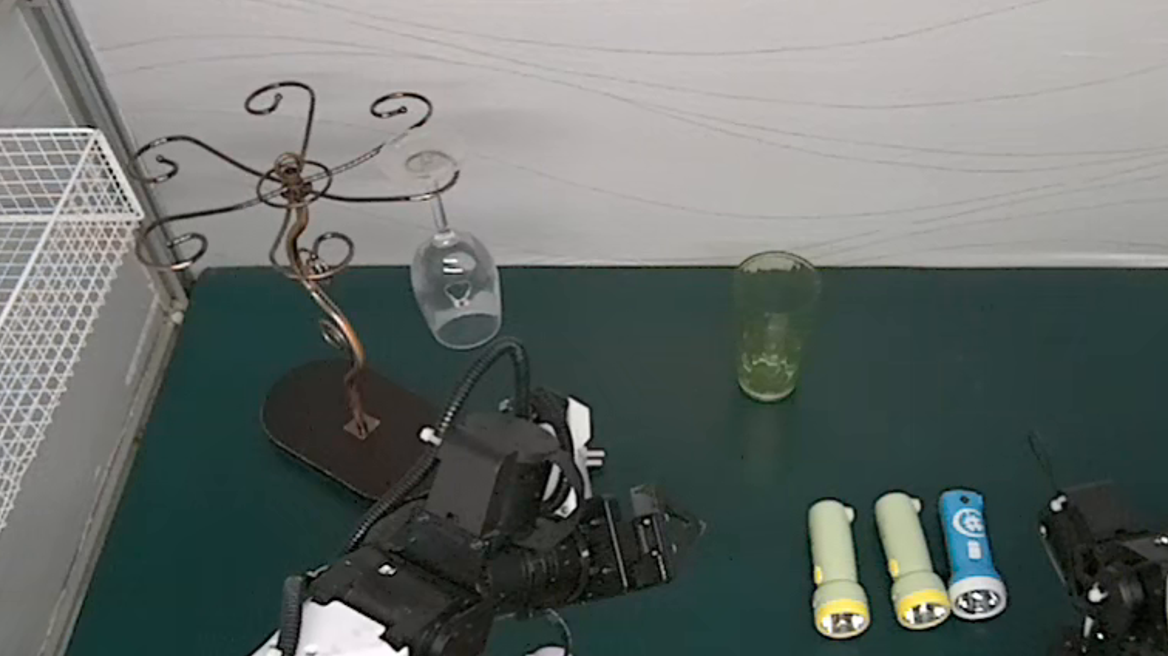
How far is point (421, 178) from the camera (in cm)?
84.0
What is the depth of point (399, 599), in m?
0.598
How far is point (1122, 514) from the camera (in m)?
0.761
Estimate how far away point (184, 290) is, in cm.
124.8
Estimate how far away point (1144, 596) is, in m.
0.674
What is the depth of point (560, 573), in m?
0.713
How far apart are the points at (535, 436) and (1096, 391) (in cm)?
69.9
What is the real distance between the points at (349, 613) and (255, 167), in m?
0.443
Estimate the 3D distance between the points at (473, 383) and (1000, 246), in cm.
78.3
